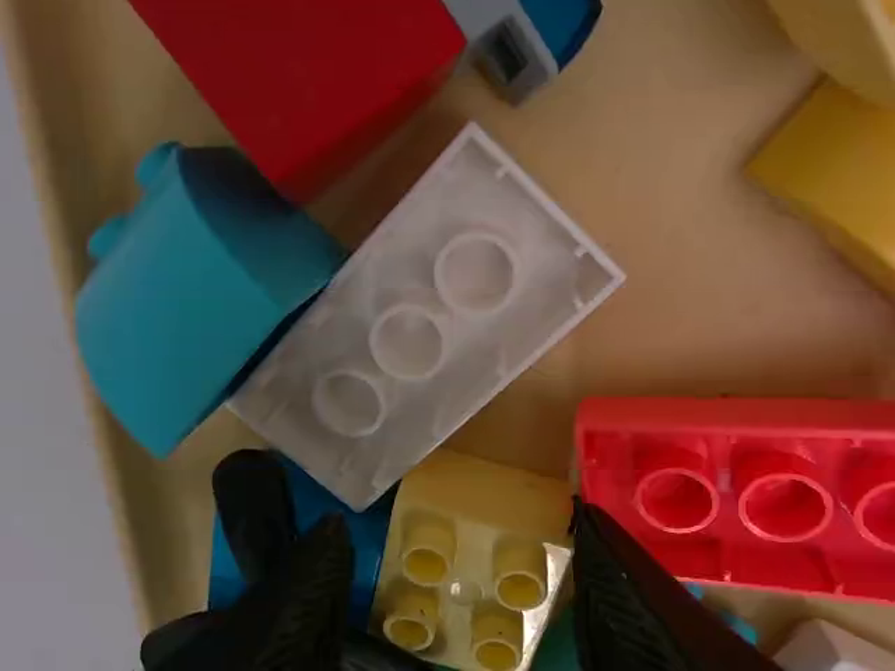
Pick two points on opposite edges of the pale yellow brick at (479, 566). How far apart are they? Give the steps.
Real size ≈ 3.1 cm
Endpoints: (387, 543), (560, 588)
Size in the image = √((560 - 387)² + (588 - 543)²) = 179 px
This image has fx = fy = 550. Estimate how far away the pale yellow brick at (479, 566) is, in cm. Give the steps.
Depth = focal length × real size / size in the image = 550 × 3.1 / 179 = 9.5 cm
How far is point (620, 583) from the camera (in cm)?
7.0
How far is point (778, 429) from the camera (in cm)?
8.5
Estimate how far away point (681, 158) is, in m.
0.086
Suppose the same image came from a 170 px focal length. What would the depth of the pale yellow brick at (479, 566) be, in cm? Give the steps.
Depth = focal length × real size / size in the image = 170 × 3.1 / 179 = 2.9 cm
